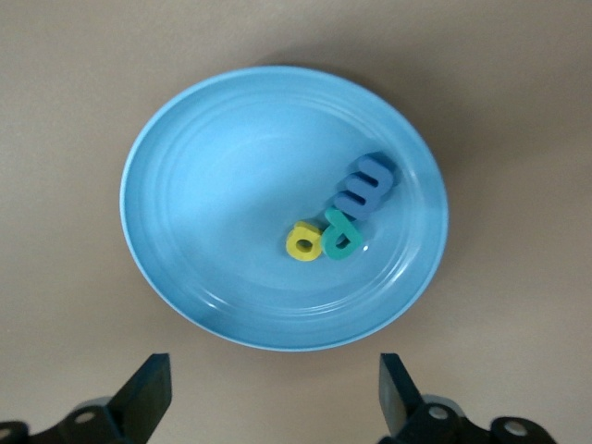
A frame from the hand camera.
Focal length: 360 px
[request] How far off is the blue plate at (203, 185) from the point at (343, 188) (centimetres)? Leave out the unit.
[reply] 8.8
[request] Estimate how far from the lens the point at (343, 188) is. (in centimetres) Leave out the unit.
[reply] 22.4
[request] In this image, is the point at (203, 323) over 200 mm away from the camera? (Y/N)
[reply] Y
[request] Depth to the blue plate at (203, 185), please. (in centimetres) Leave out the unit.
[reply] 22.7
